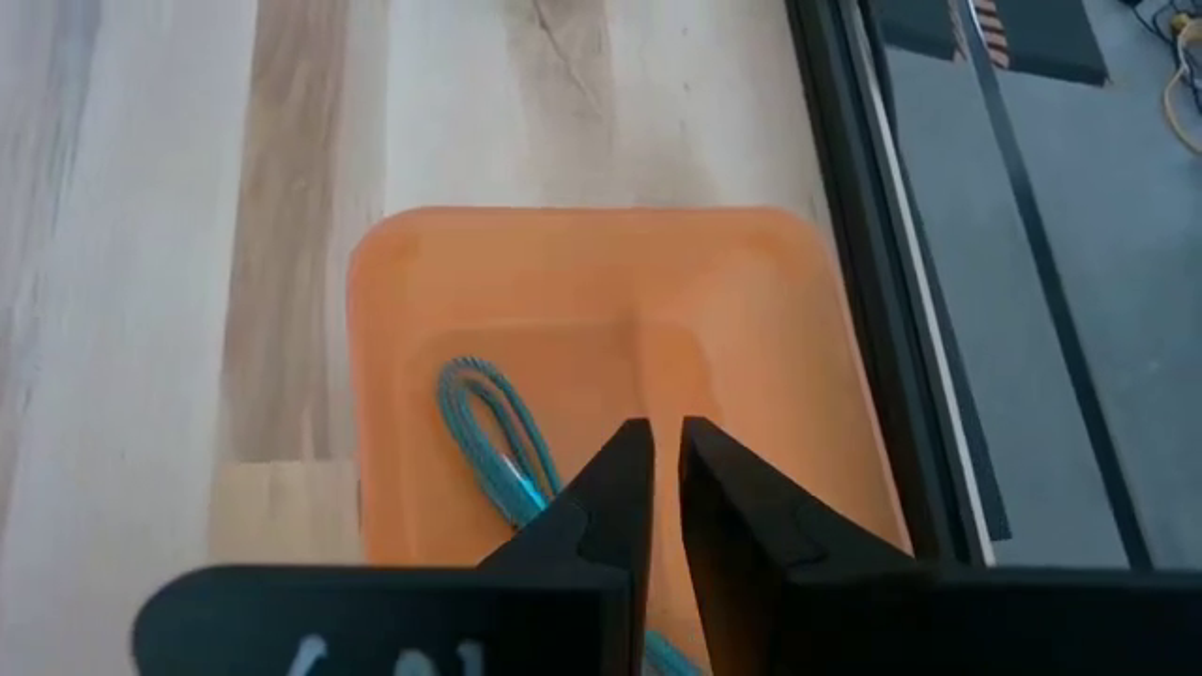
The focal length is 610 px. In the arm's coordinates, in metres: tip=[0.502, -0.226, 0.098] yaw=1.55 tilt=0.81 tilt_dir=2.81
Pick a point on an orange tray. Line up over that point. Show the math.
Orange tray: at (652, 312)
Spot straight below the gripper: (555, 503)
Gap right in the image: about 0.029 m
Gap up in the image: about 0.064 m
Image right, in the arm's axes = (cos(yaw), sin(yaw)) = (cos(1.55), sin(1.55)) = (0.021, 1.000)
Image up, in the arm's axes = (-sin(yaw), cos(yaw)) = (-1.000, 0.021)
Move = gap right * image right + gap up * image up = 0.029 * (0.021, 1.000) + 0.064 * (-1.000, 0.021) = (-0.063, 0.030) m
Target = tip + move = (0.502, -0.226) + (-0.063, 0.030) = (0.439, -0.196) m
Length of the move = sqrt((-0.063)^2 + 0.030^2) = 0.070 m
Lined up already (within 0.02 m)? 0.070 >= 0.02, so no
